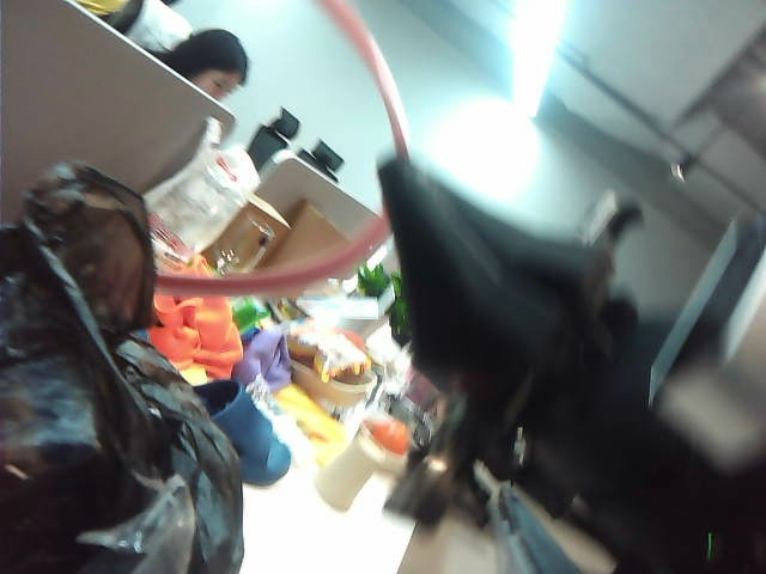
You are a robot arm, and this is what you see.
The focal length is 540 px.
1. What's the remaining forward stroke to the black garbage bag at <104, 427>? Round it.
0.05 metres
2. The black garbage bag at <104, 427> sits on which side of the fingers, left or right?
left
